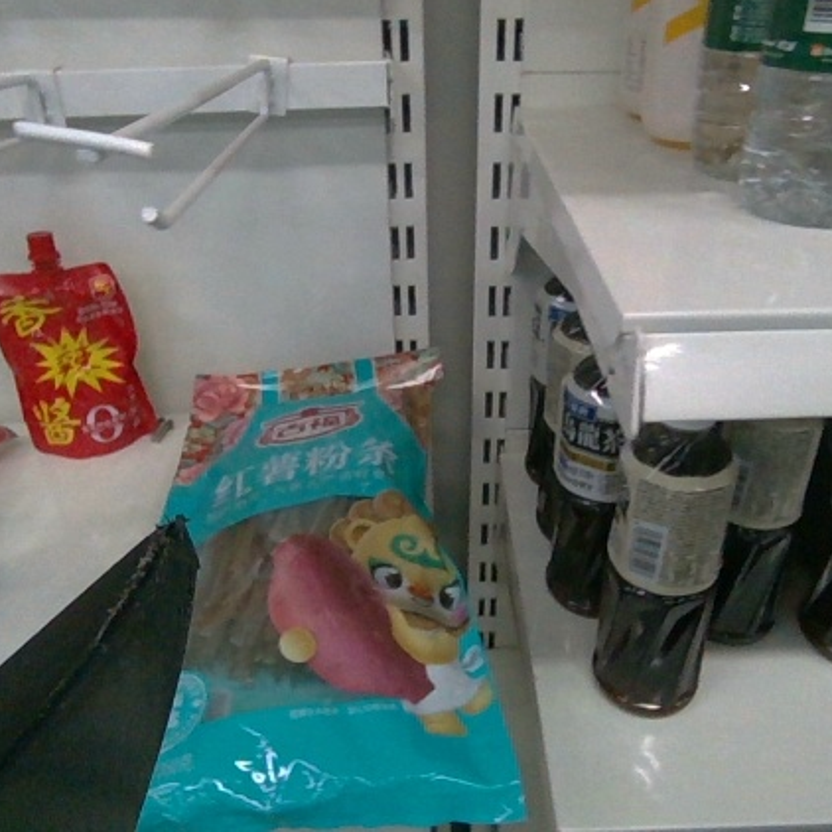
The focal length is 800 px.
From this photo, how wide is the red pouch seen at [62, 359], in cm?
I'd estimate 9.3 cm.
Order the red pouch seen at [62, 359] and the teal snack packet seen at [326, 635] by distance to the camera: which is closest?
The nearer one is the teal snack packet.
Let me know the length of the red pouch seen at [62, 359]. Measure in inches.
I'd say 7.0 in.
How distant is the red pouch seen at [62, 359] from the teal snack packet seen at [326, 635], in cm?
~31.9 cm
